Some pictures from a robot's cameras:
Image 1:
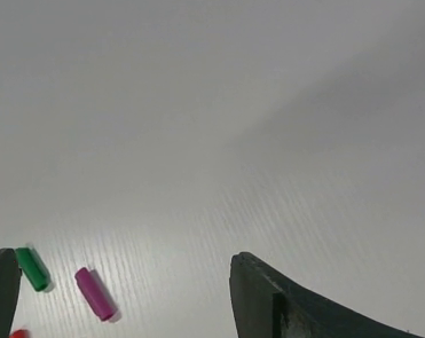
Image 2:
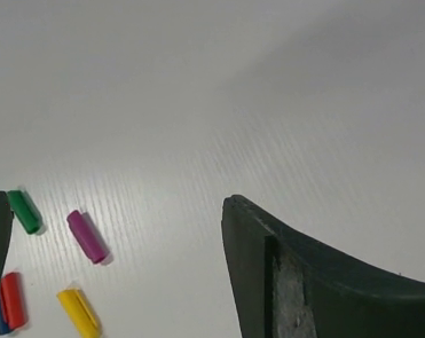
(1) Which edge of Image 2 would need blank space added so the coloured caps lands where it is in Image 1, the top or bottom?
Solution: Top.
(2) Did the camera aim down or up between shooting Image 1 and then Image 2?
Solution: Down.
